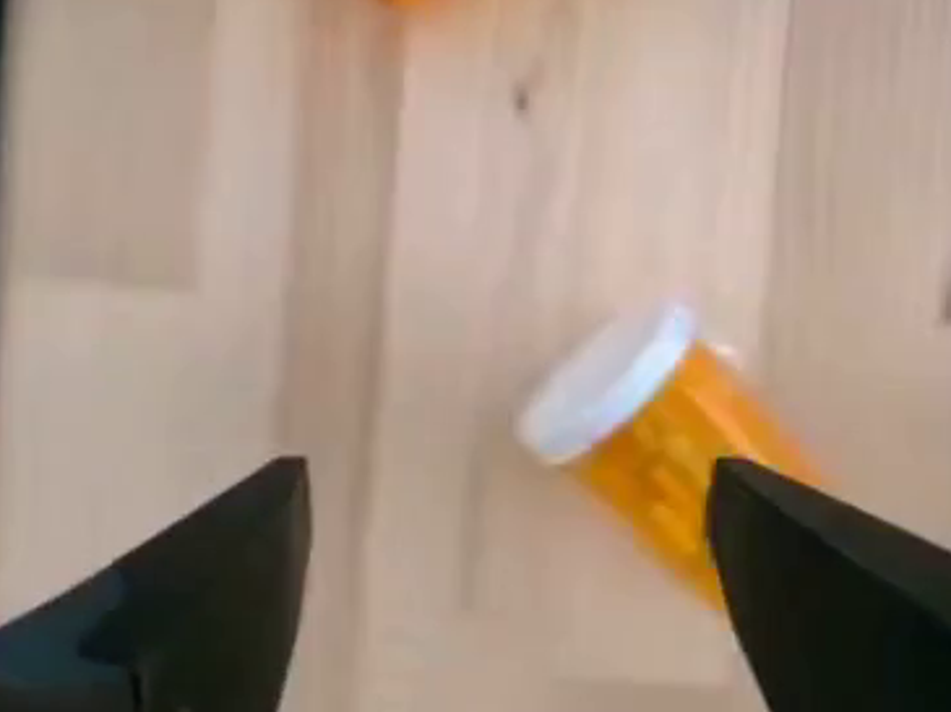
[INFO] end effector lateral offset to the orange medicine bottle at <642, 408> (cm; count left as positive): -3
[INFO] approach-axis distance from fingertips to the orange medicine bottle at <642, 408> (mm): 54
